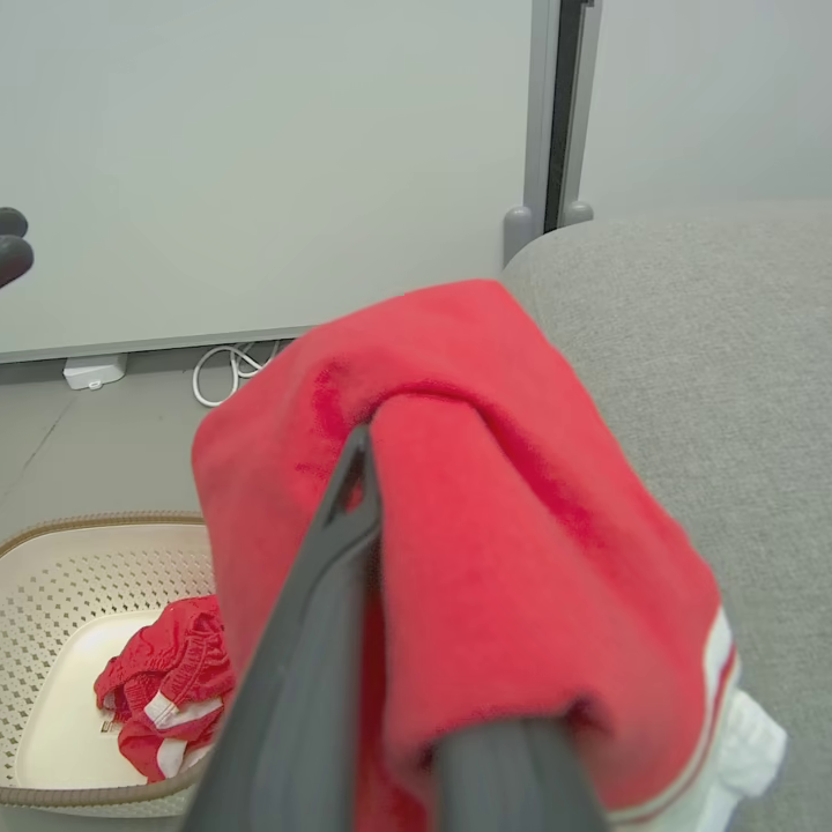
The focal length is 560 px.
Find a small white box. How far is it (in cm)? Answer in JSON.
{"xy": [94, 371], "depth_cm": 95.7}
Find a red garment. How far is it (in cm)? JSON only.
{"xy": [165, 683], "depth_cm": 47.1}
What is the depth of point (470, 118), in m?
0.693
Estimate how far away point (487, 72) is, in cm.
65.8
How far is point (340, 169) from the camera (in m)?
0.735
